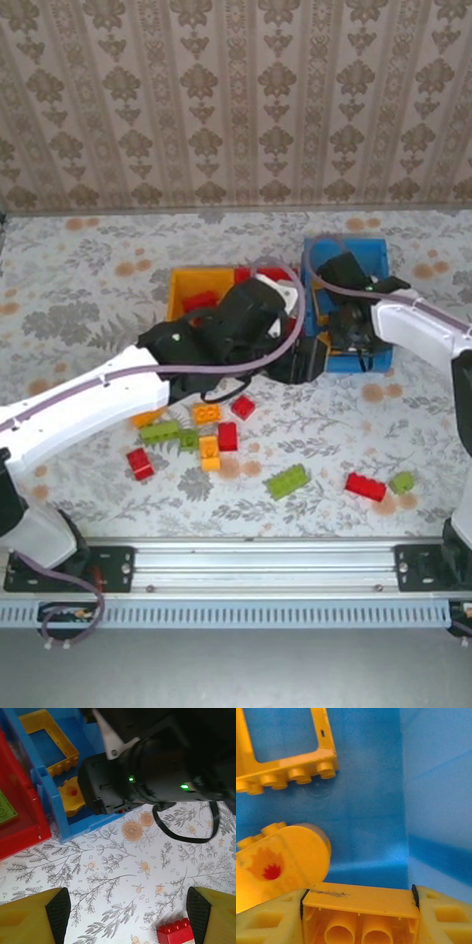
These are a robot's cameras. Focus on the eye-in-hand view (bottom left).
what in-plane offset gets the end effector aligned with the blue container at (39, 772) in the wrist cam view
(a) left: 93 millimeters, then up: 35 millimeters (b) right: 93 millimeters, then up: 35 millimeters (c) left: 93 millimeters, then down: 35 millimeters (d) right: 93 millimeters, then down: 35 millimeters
(a) left: 93 millimeters, then up: 35 millimeters
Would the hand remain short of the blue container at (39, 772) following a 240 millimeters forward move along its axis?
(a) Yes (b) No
(b) No
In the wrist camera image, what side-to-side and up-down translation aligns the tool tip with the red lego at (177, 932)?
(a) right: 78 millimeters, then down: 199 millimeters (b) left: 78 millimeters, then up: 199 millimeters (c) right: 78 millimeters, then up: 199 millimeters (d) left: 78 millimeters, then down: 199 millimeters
(a) right: 78 millimeters, then down: 199 millimeters
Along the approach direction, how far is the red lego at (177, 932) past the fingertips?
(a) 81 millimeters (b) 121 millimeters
(b) 121 millimeters
